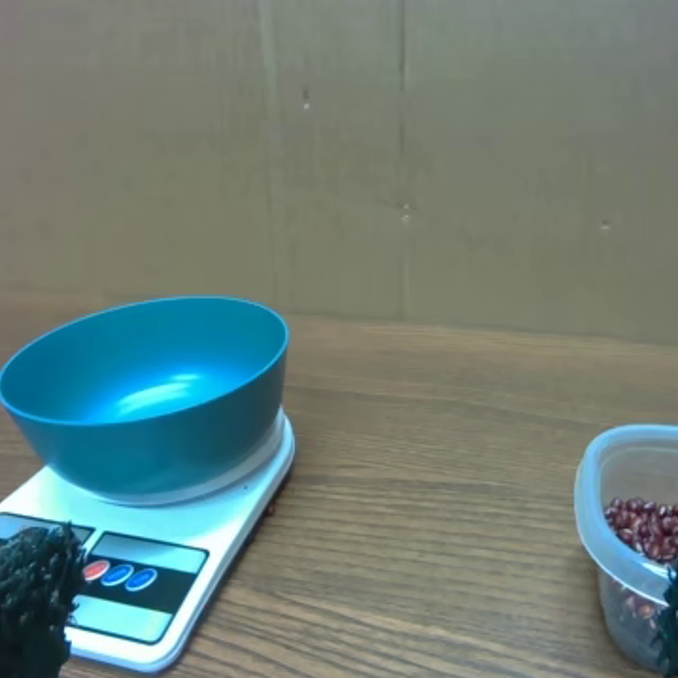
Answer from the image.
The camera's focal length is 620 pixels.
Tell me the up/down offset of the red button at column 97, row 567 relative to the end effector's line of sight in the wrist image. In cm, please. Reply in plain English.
That's 17.3 centimeters down, gripper frame.
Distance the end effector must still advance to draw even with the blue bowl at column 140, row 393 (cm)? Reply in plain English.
Roughly 30.5 centimeters.
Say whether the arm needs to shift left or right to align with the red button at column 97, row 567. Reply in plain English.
I'm going with left.
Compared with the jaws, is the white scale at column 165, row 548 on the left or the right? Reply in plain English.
Left, judging by the image.
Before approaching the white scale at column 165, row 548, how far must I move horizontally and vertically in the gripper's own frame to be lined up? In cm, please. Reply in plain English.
Go 11.7 centimeters left and 17.0 centimeters down.
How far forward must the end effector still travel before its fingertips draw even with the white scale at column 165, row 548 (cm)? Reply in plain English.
It's 18.0 centimeters.
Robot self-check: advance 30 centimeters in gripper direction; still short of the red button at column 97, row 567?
No.
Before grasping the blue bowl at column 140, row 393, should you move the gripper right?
No.
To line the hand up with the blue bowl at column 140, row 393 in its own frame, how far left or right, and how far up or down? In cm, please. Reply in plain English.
It's 17.2 centimeters left and 14.5 centimeters down.
